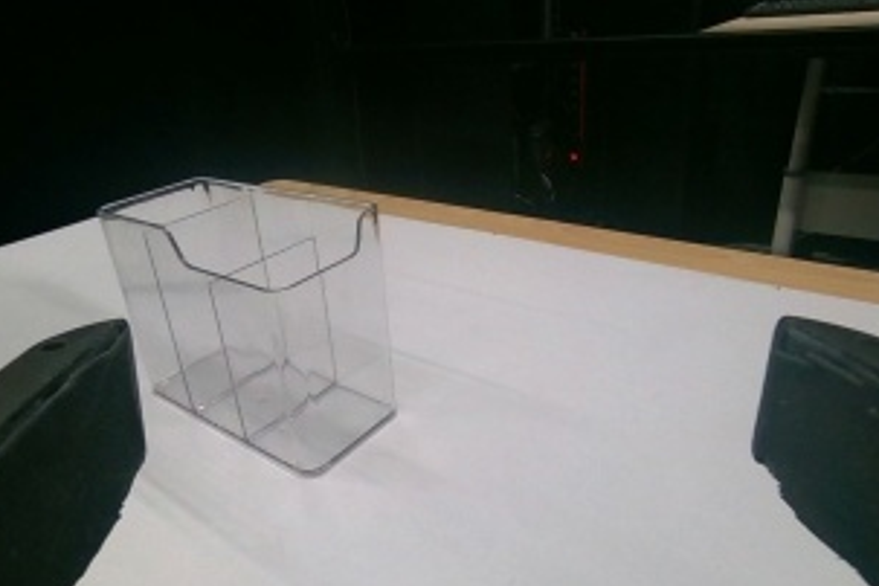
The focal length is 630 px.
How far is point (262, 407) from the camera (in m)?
0.26
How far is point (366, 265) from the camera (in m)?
0.26
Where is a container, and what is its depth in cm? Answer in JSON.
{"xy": [297, 369], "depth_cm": 24.4}
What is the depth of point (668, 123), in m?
1.65
